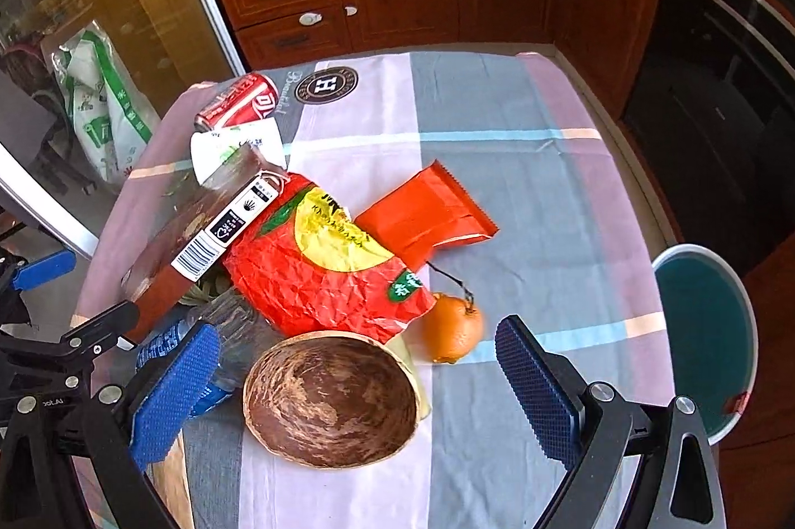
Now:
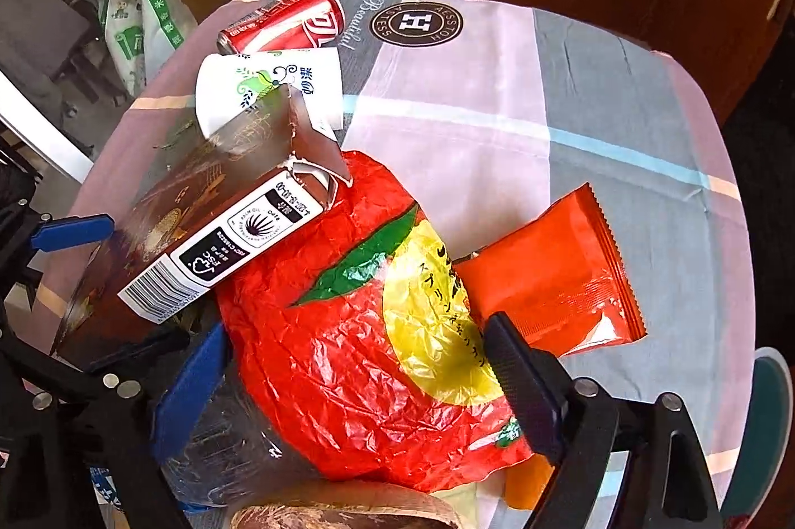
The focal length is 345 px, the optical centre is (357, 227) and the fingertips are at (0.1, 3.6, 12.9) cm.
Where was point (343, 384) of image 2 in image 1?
[277, 270]
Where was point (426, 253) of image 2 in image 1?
[315, 199]
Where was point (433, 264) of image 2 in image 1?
[319, 203]
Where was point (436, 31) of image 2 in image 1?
[340, 88]
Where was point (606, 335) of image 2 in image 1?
[465, 234]
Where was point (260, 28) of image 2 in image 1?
[225, 111]
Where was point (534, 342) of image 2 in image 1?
[412, 244]
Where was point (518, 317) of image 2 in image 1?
[399, 233]
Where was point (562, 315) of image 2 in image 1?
[428, 226]
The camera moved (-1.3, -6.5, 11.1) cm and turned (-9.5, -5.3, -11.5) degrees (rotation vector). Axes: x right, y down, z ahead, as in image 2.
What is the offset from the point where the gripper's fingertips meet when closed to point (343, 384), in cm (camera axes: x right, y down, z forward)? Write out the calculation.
Same point in image 1: (277, 270)
Lens distortion: small
With the camera's turn undone = (277, 270) rotated by (9.5, 5.3, 11.5) degrees = (309, 199)
Disparity in y = 199 - 384 = -185 px
Pixels from centre = 199 - 227 = -28 px
Depth = (focal length * move down - pixels from centre * move ahead) / disparity = (345 * (-6.5) - (-28) * 11.1) / (-185) = (-2242.5 - (-310.8)) / (-185) = -1931.7 / (-185) = 10.4 cm
Right of the camera ≈ -0.5 cm
Down from the camera ≈ 5.1 cm
Offset = (right, down, depth) - fingertips = (-0.5, 5.1, 10.4) - (0.1, 3.6, 12.9) = (-0.6, 1.5, -2.5) cm
Is that point where the fingertips would close? maybe
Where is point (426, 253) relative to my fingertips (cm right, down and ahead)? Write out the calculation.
Same point in image 1: (315, 199)
Lens distortion: small
With the camera's turn undone = (315, 199) rotated by (9.5, 5.3, 11.5) degrees = (359, 136)
Disparity in y = 136 - 253 = -117 px
Pixels from centre = 136 - 227 = -91 px
Depth = (focal length * move down - pixels from centre * move ahead) / disparity = (345 * (-6.5) - (-91) * 11.1) / (-117) = (-2242.5 - (-1010.1)) / (-117) = -1232.4 / (-117) = 10.5 cm
Right of the camera = (x - centre x) * depth / focal length = (426 - 357) * 10.5 / 345 = 2.1 cm
Down from the camera = (y - centre y) * depth / focal length = (253 - 227) * 10.5 / 345 = 0.8 cm
Offset = (right, down, depth) - fingertips = (2.1, 0.8, 10.5) - (0.1, 3.6, 12.9) = (2.0, -2.8, -2.4) cm
Is that point where the fingertips would close? no
